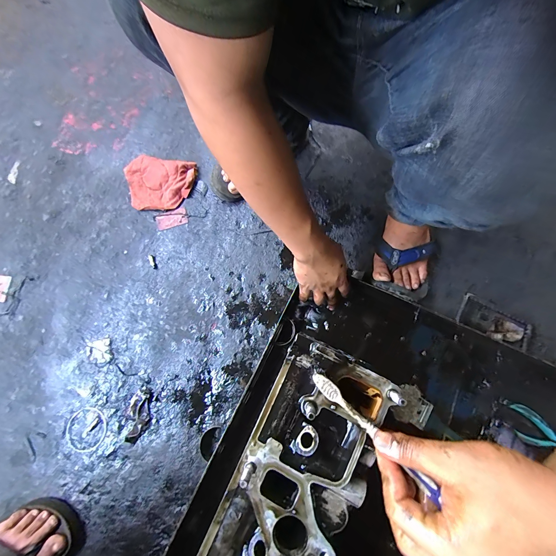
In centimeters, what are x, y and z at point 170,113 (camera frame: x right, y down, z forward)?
(-27.7, -42.3, 70.0)

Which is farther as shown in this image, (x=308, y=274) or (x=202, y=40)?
(x=308, y=274)

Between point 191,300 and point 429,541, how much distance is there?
0.504 m

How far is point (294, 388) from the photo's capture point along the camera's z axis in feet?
0.882

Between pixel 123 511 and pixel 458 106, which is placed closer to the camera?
pixel 458 106

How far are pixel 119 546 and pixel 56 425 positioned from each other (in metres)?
0.241

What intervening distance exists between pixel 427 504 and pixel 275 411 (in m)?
0.150

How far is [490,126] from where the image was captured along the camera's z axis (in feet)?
0.520

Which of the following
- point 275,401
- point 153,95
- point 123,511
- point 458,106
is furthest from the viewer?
point 153,95

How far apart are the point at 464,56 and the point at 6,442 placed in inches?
33.11

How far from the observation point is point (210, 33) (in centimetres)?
19.4

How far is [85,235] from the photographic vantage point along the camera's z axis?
2.038 ft

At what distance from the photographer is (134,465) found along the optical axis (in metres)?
0.500

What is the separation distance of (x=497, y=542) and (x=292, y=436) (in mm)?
159

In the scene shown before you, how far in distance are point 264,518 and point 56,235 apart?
705mm

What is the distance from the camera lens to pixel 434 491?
22.8 cm

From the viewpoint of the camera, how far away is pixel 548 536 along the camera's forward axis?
158 millimetres

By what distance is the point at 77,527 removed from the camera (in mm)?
476

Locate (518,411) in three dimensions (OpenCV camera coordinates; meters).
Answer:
(0.415, 0.230, 0.468)

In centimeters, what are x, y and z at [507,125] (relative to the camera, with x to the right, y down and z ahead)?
(13.0, -8.7, 15.4)

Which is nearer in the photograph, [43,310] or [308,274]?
[308,274]

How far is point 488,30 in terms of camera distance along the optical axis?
14.9 cm

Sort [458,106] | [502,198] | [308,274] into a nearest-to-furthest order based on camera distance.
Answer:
[458,106] → [502,198] → [308,274]
